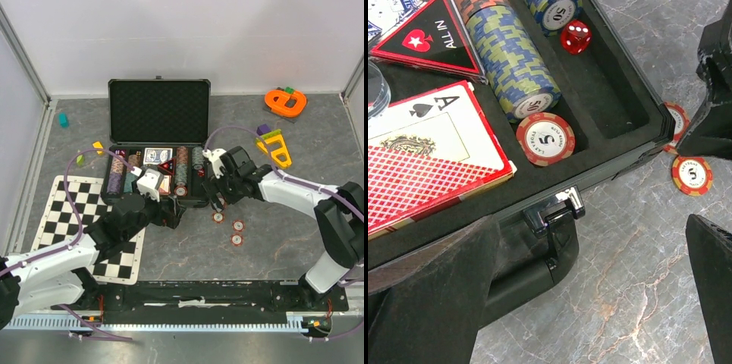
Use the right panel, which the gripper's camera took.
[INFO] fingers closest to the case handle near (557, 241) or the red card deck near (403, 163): case handle
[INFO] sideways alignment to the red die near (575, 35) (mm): left 13
